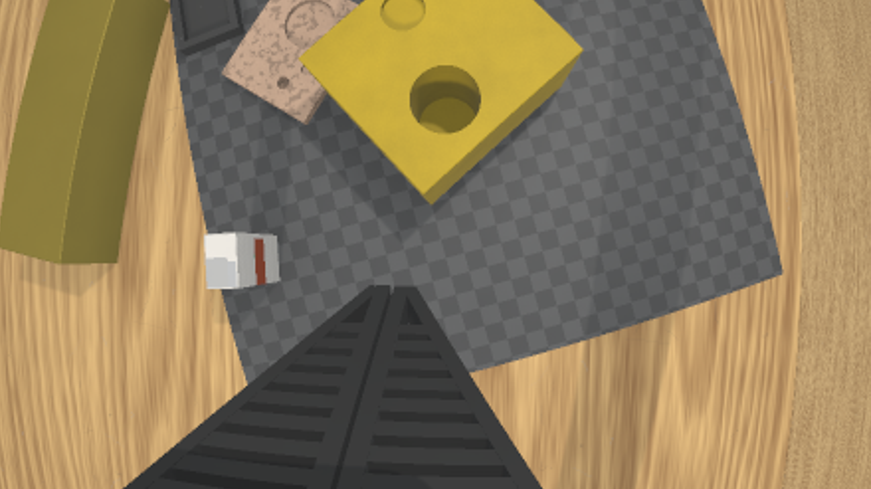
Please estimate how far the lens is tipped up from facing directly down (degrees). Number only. 3
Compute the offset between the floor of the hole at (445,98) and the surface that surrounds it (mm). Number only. 72
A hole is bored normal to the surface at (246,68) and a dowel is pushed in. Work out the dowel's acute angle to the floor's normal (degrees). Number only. 0
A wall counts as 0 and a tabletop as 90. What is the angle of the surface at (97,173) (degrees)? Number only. 0
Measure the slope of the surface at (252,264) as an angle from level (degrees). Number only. 90
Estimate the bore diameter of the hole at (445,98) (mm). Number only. 39
